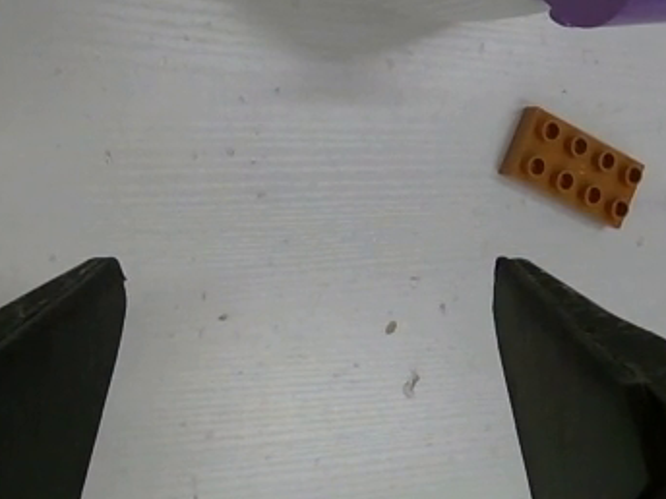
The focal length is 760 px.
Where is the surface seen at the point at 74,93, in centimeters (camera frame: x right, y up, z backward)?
(-8.9, 5.4, -25.8)

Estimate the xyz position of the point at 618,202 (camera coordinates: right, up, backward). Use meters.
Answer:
(0.126, 0.021, -0.332)

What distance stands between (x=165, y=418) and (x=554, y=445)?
205 millimetres

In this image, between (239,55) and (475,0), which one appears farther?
(239,55)

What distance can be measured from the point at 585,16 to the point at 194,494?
0.223 meters

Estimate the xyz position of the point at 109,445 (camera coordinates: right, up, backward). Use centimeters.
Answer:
(-8.2, -7.2, -28.5)

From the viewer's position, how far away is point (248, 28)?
0.899 ft

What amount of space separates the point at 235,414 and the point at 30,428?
0.196m

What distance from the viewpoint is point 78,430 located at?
0.416 feet

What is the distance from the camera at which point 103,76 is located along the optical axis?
260 millimetres

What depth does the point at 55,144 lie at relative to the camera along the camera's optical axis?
0.259 m

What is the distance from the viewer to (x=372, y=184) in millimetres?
302

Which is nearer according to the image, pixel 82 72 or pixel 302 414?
pixel 82 72

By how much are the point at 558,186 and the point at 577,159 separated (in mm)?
16

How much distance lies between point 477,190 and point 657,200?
97 mm

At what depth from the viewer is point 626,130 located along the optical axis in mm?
339

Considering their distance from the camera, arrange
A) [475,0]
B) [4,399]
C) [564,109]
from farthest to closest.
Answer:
[564,109], [475,0], [4,399]

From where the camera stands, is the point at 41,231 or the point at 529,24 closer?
the point at 41,231

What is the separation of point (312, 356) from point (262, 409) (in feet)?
0.092

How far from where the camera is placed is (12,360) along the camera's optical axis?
101 mm

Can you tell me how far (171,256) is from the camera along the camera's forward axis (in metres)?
0.280

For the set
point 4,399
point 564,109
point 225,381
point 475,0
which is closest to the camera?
point 4,399

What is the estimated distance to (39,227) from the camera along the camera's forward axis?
0.262m
